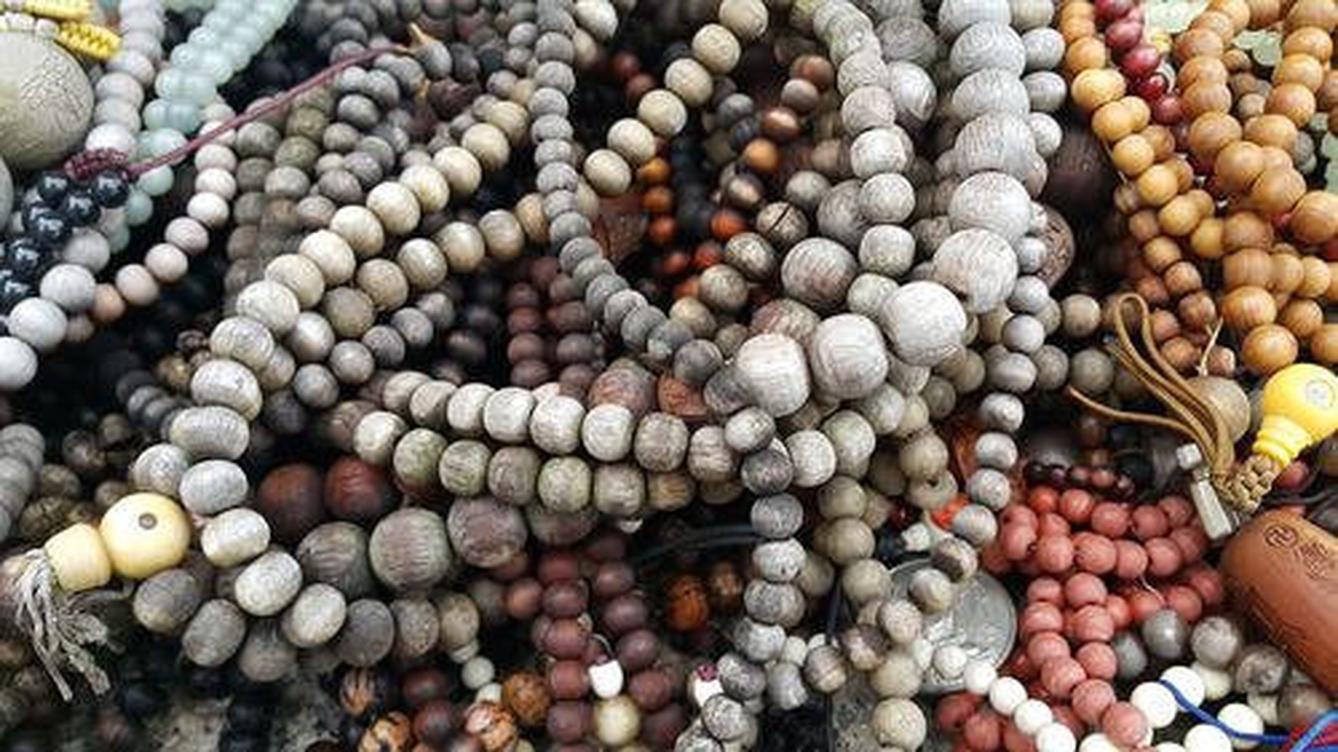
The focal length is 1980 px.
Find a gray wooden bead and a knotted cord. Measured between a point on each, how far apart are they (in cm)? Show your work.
Gray wooden bead: at (846, 357), depth: about 35.6 cm
Knotted cord: at (1181, 408), depth: about 39.3 cm
Difference in the image plane: about 7.0 cm
Depth difference = 39.3 - 35.6 = 3.7 cm
Total distance = sqrt(difference in the image plane^2 + depth difference^2) = sqrt(7.0^2 + 3.7^2) = 7.9 cm
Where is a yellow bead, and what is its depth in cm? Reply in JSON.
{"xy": [145, 533], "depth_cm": 35.8}
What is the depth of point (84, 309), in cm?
40.1
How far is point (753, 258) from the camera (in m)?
0.389
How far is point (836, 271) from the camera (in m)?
0.374
